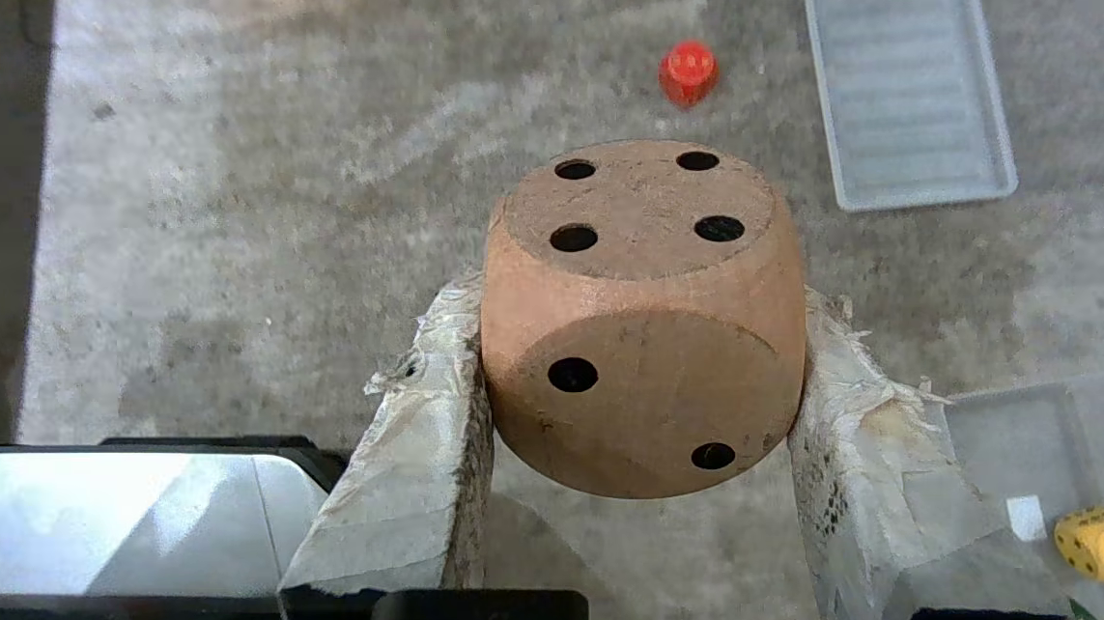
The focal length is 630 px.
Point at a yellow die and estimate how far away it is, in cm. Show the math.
Pixel: (1102, 542)
Edge pixels: (1102, 507), (1102, 581)
Apparent size = 581 − 507 = 74 px
Actual size ≈ 6.6 cm
Distance = focal length × actual size ÷ apparent size = 630 × 6.6 ÷ 74 = 56.2 cm
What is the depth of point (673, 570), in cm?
62.4
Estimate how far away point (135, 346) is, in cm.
69.5
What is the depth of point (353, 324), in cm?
68.0
